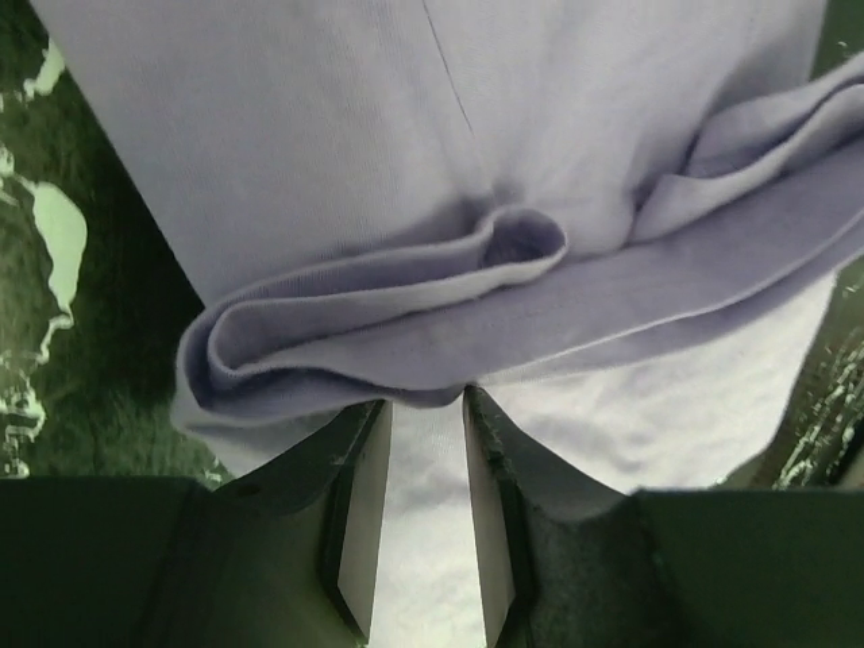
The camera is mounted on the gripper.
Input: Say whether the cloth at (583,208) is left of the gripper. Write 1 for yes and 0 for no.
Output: 0
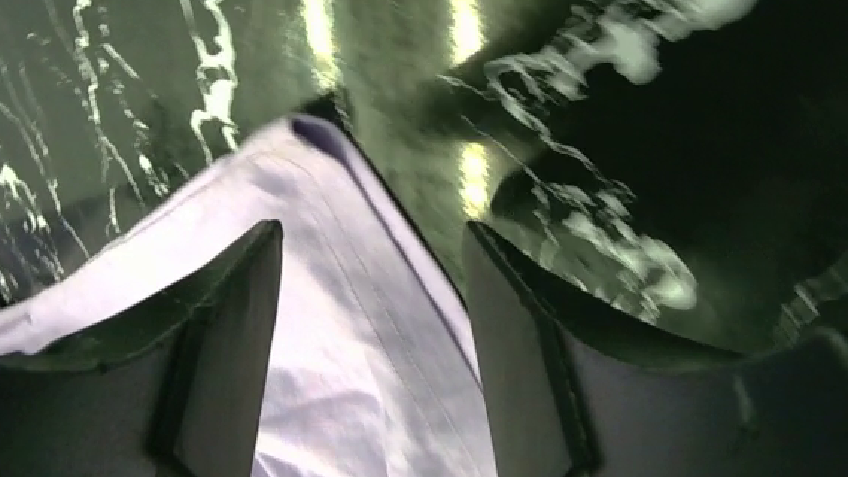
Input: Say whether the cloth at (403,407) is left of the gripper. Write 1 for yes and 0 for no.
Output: 0
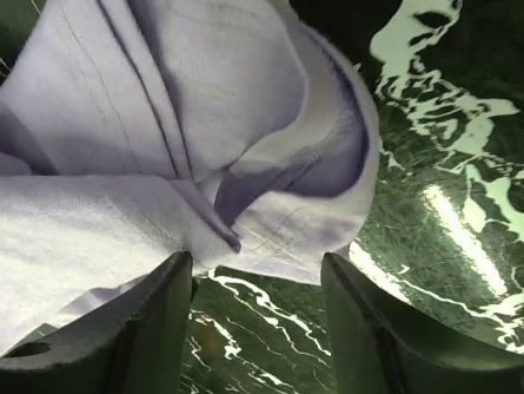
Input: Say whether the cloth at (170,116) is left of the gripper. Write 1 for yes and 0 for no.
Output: 1
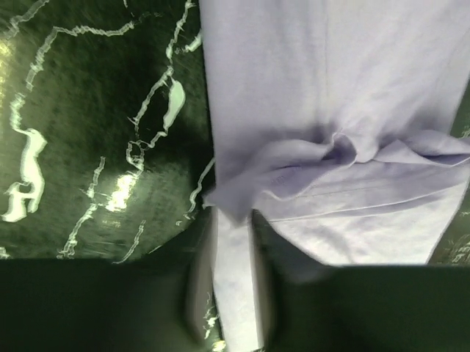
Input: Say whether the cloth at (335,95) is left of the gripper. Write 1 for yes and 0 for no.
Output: 0
